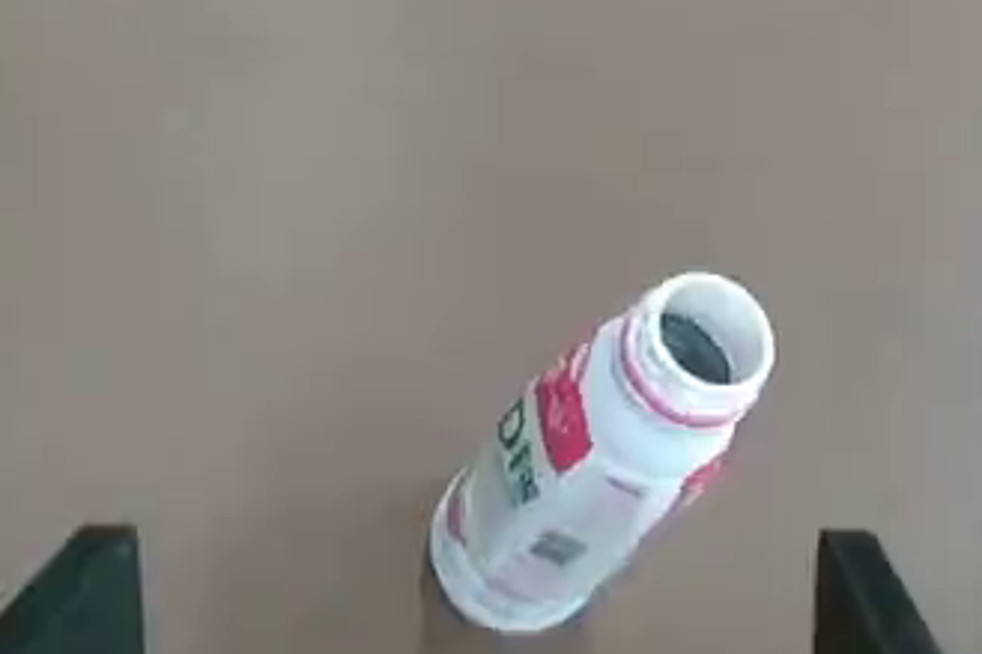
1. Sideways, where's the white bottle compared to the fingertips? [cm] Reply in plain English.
2.5 centimetres right.
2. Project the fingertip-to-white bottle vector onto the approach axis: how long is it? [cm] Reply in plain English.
That'd be 15.4 centimetres.
